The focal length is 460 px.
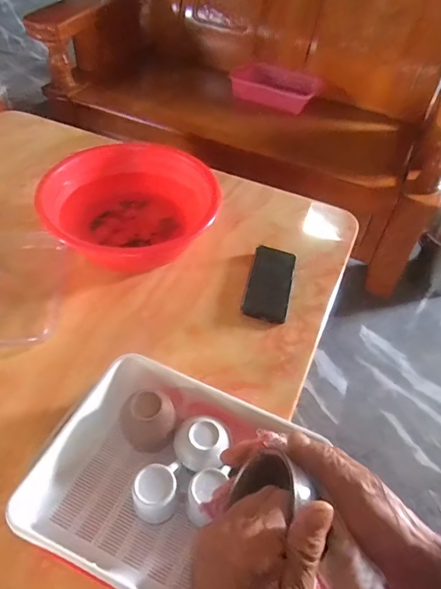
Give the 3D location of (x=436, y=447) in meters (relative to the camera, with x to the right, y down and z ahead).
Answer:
(0.583, 0.412, 1.244)

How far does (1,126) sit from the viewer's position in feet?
3.237

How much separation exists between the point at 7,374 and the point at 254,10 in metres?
1.568

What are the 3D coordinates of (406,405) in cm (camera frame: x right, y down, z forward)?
(52.9, 31.6, 131.3)

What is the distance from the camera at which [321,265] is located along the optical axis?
0.842 metres

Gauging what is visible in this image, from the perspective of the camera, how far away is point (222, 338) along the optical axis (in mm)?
709

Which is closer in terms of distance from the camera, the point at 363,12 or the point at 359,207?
the point at 359,207

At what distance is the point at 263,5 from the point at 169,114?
19.77 inches

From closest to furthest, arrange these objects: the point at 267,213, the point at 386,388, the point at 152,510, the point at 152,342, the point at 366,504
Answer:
the point at 366,504 → the point at 152,510 → the point at 152,342 → the point at 267,213 → the point at 386,388

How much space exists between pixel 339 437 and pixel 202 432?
32.35 inches

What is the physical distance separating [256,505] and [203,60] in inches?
73.92

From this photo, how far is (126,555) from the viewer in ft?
1.629

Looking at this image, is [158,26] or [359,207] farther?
[158,26]

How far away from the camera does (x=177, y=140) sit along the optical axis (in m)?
1.459

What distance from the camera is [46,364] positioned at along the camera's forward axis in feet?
2.130

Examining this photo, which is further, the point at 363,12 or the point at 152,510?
the point at 363,12

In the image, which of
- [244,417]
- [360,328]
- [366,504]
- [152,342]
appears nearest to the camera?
[366,504]

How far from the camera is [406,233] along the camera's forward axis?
1.614 m

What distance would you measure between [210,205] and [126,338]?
30.0 centimetres

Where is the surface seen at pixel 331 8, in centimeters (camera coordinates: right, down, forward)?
(39.7, -102.7, 165.8)

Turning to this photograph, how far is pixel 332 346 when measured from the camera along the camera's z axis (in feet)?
4.636

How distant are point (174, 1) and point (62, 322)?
1.548 m

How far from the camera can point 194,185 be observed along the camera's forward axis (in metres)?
0.842
